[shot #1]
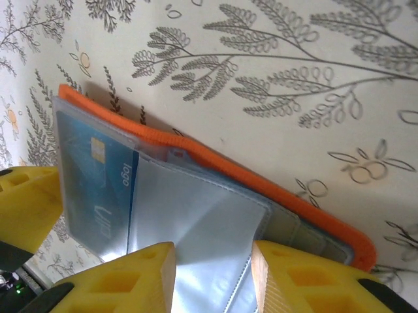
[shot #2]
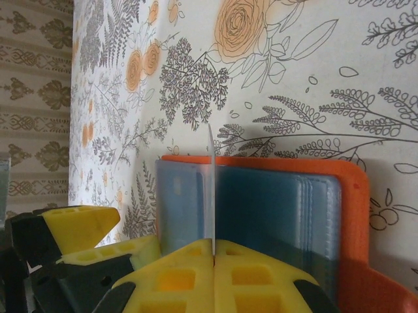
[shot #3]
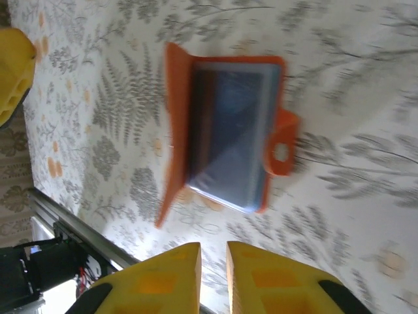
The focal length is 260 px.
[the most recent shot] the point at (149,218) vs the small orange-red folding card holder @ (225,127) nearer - the small orange-red folding card holder @ (225,127)
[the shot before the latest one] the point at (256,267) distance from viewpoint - 7.1 centimetres
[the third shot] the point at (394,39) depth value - 11.3 centimetres
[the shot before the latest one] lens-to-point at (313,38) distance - 9.8 centimetres
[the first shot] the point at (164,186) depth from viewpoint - 10.0 centimetres
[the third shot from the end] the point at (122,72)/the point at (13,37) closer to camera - the point at (122,72)
